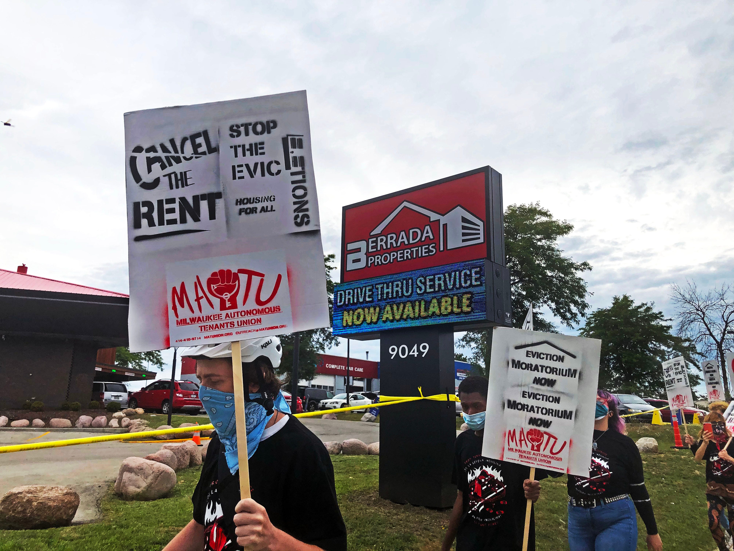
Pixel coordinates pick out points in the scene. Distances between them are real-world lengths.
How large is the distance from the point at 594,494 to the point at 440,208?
5.52 metres

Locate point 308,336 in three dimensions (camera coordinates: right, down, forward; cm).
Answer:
(-416, 430, 3744)

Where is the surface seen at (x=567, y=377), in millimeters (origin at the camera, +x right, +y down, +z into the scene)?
(1366, 694, 3621)

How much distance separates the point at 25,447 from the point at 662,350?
48946 mm

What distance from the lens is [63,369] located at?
22.3 meters

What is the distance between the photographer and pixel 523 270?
34875 millimetres

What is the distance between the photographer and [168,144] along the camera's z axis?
224cm

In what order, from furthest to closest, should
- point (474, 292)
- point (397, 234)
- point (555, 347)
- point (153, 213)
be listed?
point (397, 234) > point (474, 292) > point (555, 347) > point (153, 213)

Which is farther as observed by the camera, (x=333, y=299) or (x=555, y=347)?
(x=333, y=299)

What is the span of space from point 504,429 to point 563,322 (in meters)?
35.5

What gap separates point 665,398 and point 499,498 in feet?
135

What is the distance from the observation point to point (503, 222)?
858 cm

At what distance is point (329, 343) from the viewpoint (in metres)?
39.0

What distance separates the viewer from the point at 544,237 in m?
36.2

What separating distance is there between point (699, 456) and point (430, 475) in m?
3.55

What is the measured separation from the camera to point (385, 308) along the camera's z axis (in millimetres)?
8945

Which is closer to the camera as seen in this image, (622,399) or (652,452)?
(652,452)

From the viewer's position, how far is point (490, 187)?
848 centimetres

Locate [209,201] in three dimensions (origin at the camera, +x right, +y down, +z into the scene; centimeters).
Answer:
(-66, -31, 223)

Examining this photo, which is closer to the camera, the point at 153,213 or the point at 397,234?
the point at 153,213

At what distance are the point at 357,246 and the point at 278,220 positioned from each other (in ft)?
24.9

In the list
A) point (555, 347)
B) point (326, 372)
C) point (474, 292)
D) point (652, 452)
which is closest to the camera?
point (555, 347)

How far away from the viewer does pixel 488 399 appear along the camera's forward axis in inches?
146
